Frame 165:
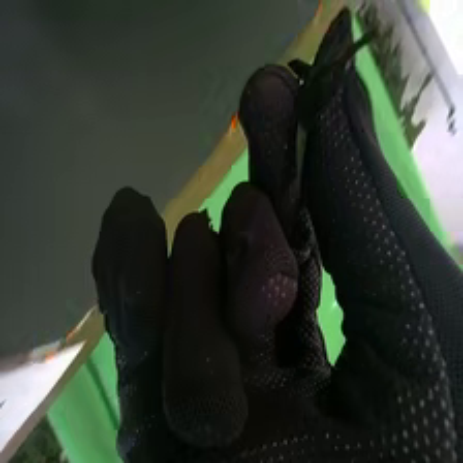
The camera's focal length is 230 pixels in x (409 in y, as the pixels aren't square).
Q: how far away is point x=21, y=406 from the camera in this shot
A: It's about 31.8 cm away.
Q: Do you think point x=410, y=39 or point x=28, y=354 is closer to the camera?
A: Point x=28, y=354, it seems.
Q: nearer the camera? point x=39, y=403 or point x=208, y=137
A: The nearer one is point x=208, y=137.
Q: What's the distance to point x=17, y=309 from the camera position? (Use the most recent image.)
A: Close to 20.1 cm.
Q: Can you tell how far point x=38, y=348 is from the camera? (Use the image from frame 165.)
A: 26.3 cm from the camera.
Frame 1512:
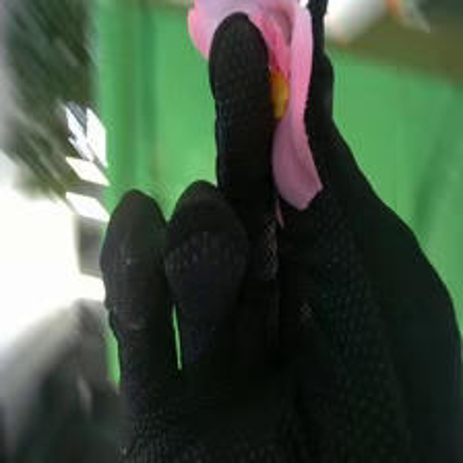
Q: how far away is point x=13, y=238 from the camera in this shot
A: Roughly 239.3 cm.
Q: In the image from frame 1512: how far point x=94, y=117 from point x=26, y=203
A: Approximately 87.1 cm.
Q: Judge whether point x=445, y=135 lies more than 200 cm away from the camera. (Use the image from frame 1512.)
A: no
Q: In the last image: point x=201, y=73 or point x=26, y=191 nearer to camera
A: Point x=201, y=73 is closer to the camera.
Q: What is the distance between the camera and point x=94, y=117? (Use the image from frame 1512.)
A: It's about 260.5 cm away.
